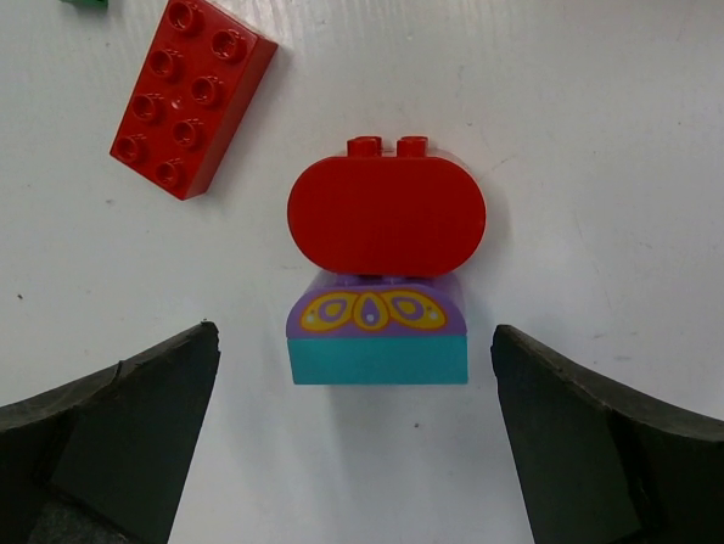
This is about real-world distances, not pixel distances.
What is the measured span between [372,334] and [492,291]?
5.3 cm

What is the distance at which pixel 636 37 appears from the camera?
15.1cm

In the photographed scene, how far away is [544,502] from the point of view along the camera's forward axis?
10.3 cm

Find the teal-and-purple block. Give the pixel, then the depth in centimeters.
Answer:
[377, 345], 16.6 centimeters

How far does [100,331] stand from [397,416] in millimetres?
143

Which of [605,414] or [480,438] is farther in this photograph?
[480,438]

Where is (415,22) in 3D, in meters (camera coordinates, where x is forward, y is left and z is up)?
(0.160, -0.018, 0.084)

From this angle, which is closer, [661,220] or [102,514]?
[102,514]

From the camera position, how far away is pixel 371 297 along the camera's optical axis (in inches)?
6.33

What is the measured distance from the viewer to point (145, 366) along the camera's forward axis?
0.349ft

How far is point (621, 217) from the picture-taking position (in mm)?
169

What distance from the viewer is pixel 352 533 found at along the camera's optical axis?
9.44 inches

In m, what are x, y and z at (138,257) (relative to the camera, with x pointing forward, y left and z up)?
(0.207, 0.096, 0.006)

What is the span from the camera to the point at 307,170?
0.15 m

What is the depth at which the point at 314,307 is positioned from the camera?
6.53 inches

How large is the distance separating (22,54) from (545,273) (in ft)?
0.72

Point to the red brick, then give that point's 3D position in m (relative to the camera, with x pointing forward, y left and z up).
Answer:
(191, 93), at (0.158, 0.056, 0.059)

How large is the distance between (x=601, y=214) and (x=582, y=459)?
0.368 ft
